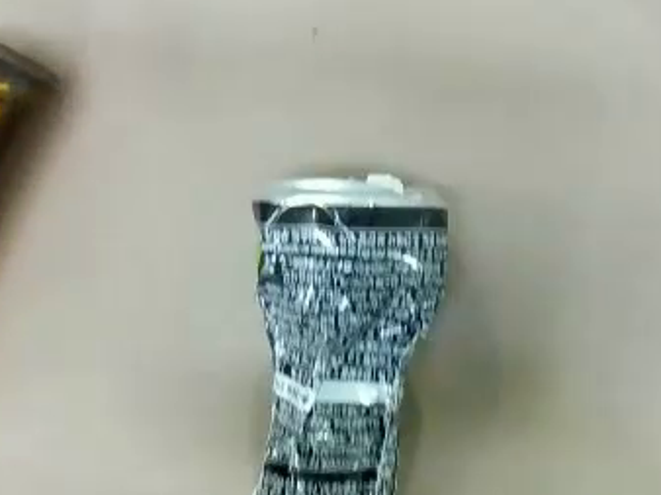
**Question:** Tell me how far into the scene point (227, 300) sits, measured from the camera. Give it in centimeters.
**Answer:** 24.2cm.

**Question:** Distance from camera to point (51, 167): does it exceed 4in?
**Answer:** Yep.

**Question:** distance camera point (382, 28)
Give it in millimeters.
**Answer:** 231mm.

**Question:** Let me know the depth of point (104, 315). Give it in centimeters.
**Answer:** 24.8cm.

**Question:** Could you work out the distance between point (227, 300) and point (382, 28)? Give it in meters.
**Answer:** 0.106m.

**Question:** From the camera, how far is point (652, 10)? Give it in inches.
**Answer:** 8.6in.

